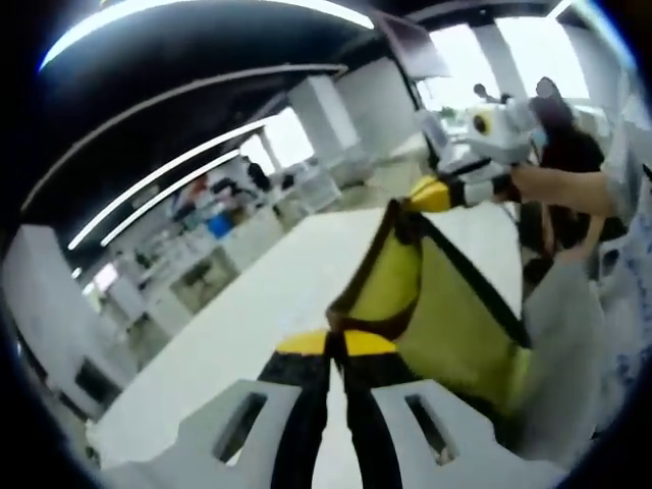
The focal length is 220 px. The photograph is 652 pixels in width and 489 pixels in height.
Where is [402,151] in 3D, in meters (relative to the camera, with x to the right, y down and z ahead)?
(0.766, -0.951, 2.158)

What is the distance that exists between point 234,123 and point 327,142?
2392 mm

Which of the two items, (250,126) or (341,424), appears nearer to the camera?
(341,424)

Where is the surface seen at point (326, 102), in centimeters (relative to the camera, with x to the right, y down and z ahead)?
(-13.5, -280.8, 386.0)

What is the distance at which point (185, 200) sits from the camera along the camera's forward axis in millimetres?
5109

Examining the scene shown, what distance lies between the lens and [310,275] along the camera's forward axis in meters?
0.803

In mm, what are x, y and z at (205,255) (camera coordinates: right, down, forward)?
(-1395, 186, 2072)

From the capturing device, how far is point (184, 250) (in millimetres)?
1945

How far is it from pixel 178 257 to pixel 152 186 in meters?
4.188

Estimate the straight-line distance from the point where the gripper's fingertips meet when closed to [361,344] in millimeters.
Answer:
37

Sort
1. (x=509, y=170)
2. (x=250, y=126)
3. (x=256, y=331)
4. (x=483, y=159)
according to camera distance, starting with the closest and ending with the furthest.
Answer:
(x=509, y=170)
(x=483, y=159)
(x=256, y=331)
(x=250, y=126)

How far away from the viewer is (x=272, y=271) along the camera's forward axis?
3.161 feet

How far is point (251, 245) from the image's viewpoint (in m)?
2.416

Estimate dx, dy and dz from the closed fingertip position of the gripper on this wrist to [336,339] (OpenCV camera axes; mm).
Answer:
(5, 4, -17)

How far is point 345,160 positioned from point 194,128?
3.110 meters

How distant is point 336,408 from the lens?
329mm

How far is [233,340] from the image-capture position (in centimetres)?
63.2

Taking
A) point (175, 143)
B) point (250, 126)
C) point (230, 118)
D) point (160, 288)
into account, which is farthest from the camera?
point (250, 126)

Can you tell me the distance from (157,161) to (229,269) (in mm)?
3110

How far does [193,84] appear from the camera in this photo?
173.5cm

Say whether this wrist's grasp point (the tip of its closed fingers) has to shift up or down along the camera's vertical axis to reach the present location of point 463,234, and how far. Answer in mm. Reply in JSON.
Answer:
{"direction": "up", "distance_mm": 61}

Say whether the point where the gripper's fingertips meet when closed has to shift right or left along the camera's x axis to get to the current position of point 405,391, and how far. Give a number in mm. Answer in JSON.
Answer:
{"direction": "right", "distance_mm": 25}

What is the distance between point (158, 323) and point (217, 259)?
129.5cm

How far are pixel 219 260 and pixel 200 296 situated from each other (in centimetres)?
69.4

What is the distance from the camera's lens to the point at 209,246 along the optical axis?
2.182 metres

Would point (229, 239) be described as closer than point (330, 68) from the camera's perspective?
Yes

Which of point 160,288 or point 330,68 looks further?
point 330,68
